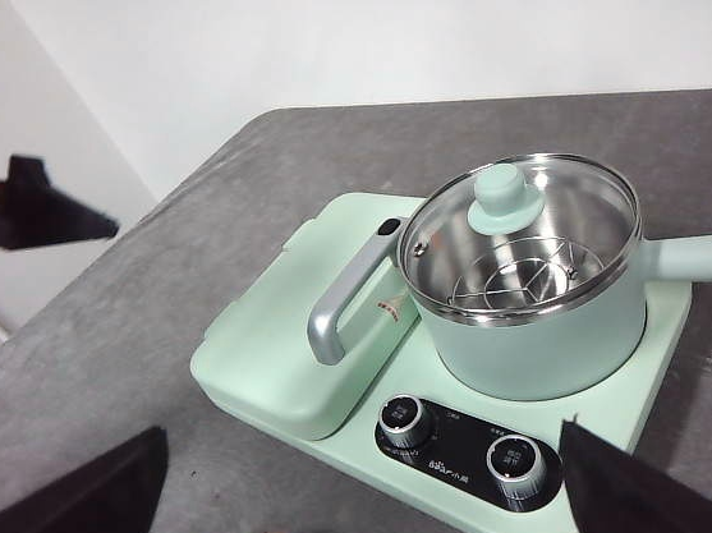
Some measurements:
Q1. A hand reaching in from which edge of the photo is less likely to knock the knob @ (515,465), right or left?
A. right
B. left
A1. B

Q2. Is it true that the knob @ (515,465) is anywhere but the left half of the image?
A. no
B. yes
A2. B

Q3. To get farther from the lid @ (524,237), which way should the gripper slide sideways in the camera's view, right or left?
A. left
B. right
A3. A

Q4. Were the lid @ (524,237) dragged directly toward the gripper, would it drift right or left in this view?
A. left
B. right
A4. A

